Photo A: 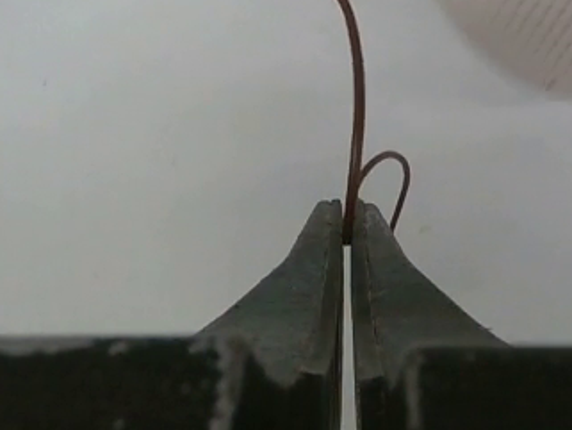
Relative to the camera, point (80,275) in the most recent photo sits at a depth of 37.8 centimetres.
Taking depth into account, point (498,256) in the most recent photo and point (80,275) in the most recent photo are 22.5 centimetres apart.
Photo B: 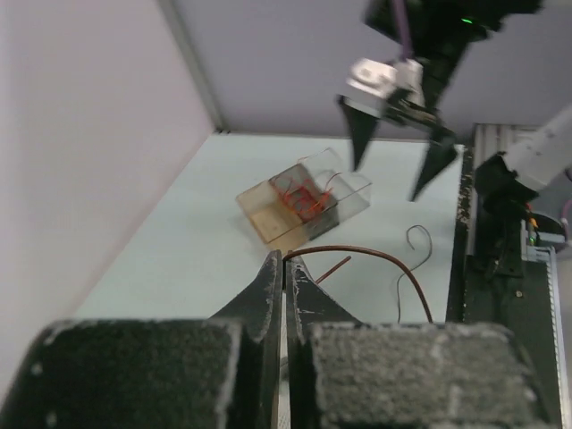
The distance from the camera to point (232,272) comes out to 70.2 centimetres.
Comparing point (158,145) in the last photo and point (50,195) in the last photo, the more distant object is point (158,145) in the last photo.
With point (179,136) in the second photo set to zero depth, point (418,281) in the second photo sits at -35.9 centimetres.
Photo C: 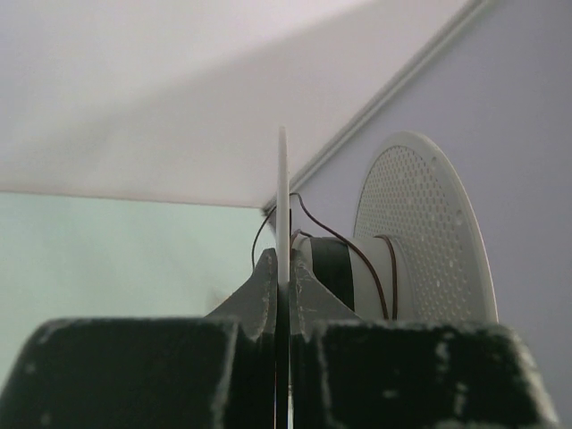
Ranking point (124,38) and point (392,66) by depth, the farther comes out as point (392,66).
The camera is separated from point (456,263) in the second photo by 61.1 centimetres.
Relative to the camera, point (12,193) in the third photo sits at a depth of 57.4 centimetres.
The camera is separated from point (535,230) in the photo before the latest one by 60.6 centimetres.
